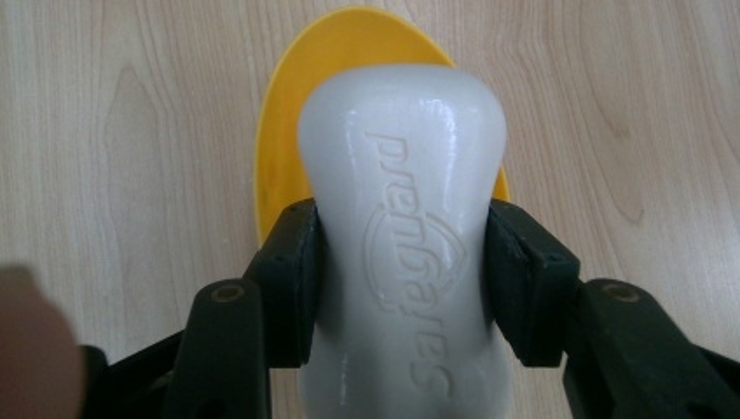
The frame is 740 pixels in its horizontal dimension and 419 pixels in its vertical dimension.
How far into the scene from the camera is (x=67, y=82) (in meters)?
0.162

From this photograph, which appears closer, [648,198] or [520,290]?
[520,290]

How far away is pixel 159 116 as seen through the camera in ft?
0.537

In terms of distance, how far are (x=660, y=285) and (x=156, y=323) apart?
0.227 m

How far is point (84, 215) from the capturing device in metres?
0.157

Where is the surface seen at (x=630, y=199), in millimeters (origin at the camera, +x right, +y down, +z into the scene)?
(125, -4, 180)

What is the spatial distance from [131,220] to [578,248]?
198mm

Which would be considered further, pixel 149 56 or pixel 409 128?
pixel 149 56

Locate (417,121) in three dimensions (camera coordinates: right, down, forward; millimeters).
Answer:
(10, -18, 80)

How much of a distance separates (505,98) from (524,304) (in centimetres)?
13.2

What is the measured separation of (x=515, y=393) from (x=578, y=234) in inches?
3.05

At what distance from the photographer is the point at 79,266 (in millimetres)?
155

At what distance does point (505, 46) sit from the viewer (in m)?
0.182

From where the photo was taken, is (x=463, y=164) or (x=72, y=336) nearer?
(x=463, y=164)

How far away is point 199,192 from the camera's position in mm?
162

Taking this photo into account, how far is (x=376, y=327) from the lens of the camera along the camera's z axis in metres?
0.073

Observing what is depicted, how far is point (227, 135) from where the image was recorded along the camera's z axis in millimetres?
165
